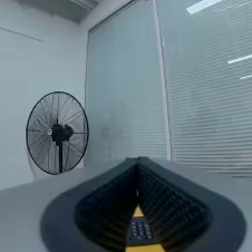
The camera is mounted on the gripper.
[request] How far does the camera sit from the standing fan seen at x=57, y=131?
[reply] Approximately 1.52 m.
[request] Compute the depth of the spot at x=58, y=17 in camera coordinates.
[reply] Approximately 1.91 m.
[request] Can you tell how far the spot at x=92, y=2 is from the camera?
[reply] Approximately 1.84 m.
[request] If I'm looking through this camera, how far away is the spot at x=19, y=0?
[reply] Approximately 1.51 m.
